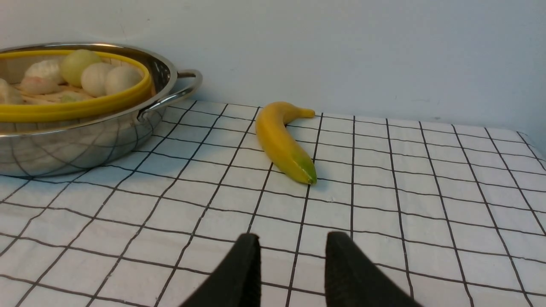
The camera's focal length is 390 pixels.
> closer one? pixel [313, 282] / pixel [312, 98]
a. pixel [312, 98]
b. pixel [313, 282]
b.
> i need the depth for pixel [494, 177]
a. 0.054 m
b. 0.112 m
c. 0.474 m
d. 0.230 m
c.
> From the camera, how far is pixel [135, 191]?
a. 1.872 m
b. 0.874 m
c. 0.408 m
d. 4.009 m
c.
